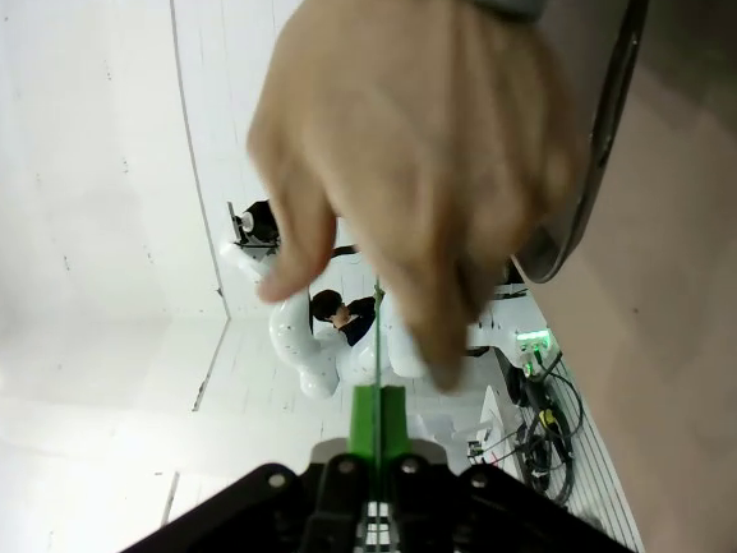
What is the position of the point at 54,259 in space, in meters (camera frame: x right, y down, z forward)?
(-2.836, -0.164, 3.450)

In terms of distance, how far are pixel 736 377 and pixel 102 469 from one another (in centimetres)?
338.3

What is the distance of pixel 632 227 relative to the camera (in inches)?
18.13

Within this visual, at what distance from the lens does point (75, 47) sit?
249.3 cm

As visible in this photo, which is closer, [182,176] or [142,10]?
[142,10]

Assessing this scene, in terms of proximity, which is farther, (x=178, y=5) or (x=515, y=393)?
(x=178, y=5)

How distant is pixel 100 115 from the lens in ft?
9.206

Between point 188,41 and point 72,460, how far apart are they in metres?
3.016

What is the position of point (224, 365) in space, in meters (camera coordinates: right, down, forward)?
(-1.159, 0.714, 3.501)

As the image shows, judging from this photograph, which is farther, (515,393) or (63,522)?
(63,522)

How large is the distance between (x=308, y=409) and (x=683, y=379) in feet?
9.966

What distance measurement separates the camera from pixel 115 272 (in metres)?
3.579

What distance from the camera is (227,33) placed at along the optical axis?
2.595 m

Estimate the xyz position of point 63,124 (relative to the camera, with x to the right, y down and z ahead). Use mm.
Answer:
(-2318, -1167, 2799)

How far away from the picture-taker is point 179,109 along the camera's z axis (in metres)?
2.856

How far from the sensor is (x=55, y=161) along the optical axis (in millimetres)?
2955

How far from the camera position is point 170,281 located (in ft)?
12.043

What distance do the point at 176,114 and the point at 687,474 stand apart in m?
3.312

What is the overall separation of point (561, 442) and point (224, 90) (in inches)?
113.08

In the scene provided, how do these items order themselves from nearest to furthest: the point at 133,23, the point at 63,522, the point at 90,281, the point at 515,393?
the point at 515,393 → the point at 63,522 → the point at 133,23 → the point at 90,281

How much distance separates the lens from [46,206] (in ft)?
10.364

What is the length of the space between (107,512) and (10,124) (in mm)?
3028

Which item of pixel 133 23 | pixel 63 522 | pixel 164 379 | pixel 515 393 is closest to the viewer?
pixel 515 393
